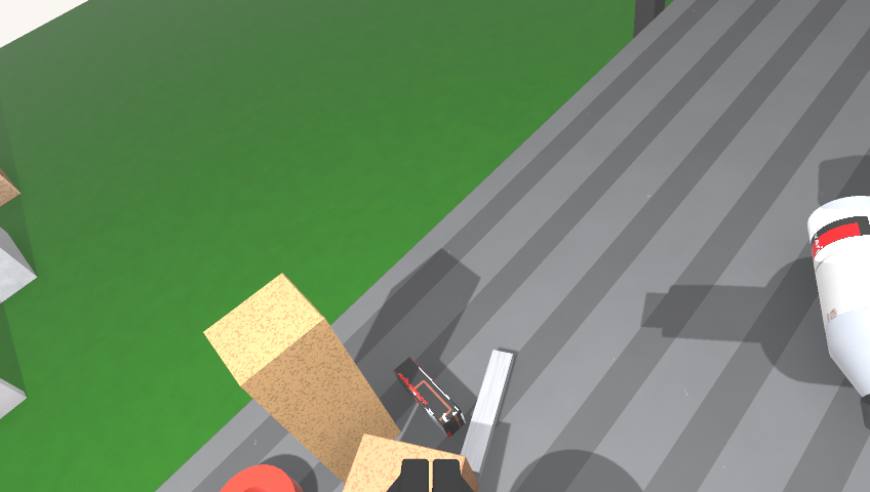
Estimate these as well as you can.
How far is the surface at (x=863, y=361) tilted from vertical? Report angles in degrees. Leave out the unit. 34
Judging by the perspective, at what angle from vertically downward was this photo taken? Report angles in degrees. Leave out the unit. 42
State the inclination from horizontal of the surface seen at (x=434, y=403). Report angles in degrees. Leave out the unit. 0
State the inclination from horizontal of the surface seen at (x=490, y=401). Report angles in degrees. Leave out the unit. 0
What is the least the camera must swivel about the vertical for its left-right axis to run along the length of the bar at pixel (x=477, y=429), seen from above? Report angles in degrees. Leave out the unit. 70
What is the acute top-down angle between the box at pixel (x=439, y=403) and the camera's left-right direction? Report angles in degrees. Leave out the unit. 50
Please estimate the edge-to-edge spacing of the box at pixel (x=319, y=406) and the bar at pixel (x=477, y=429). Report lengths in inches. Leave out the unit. 2
